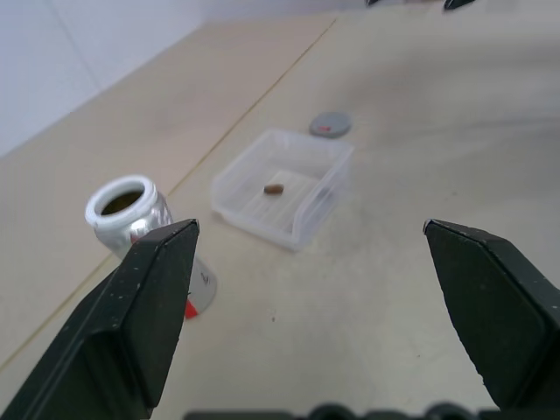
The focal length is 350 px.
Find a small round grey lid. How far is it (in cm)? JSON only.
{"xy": [331, 124], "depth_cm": 40.1}
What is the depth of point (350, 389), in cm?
20.2
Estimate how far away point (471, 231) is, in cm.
8.5
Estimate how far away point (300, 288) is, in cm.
25.8
